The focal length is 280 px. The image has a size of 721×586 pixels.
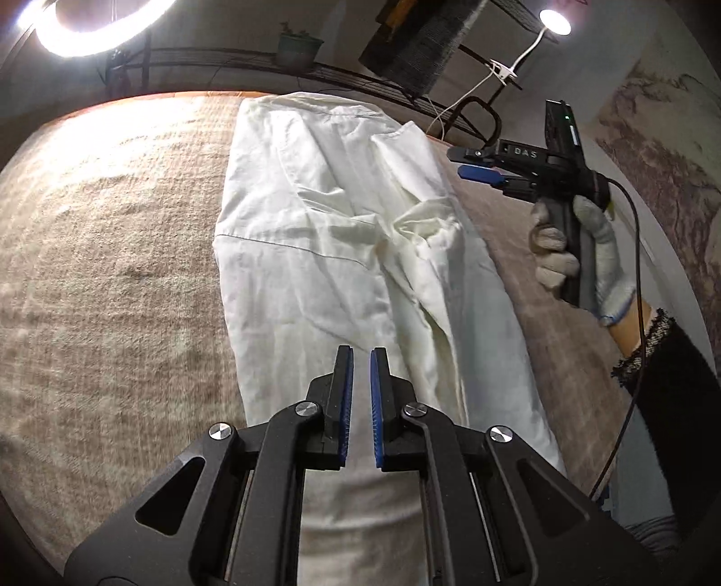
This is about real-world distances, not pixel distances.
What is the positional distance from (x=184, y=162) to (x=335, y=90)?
1.102 meters

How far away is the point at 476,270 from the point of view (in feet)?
0.803

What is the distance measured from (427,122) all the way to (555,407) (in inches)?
57.92

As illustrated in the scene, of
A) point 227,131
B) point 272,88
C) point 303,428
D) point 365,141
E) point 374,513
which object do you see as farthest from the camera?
point 272,88

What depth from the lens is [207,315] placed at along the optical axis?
0.143m

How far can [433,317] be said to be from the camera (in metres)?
0.180

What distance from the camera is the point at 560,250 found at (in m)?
0.197

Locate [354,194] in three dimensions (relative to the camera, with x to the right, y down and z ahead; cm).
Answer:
(-0.7, -7.9, 23.6)

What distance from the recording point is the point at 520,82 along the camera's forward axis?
107.2cm

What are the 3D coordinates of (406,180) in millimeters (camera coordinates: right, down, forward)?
(47, -112, 280)

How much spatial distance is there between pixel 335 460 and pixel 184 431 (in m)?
0.099

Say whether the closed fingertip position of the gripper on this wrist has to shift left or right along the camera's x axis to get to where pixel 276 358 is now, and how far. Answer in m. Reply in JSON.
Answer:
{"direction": "left", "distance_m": 0.046}

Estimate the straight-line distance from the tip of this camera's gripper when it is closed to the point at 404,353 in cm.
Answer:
4.9

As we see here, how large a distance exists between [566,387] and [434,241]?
0.754 ft

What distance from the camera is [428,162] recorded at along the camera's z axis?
12.10 inches

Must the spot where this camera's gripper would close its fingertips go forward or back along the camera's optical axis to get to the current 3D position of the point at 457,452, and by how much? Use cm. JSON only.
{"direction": "back", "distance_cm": 7.4}

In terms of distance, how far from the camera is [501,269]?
0.949 feet

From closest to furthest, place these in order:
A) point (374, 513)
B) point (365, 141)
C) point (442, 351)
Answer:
1. point (374, 513)
2. point (442, 351)
3. point (365, 141)

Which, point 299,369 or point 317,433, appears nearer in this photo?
point 317,433

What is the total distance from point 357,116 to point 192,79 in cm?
98.5

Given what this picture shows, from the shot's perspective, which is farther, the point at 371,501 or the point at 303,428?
the point at 371,501

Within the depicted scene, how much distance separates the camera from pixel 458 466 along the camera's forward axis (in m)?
0.051

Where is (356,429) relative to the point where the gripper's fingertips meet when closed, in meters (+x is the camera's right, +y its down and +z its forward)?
(-0.003, 0.043, 0.004)

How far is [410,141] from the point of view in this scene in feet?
1.120

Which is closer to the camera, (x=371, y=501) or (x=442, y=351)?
(x=371, y=501)

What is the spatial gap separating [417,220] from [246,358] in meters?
0.173

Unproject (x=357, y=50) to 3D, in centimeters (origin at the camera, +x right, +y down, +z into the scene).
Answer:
(-2.1, -108.5, 94.7)
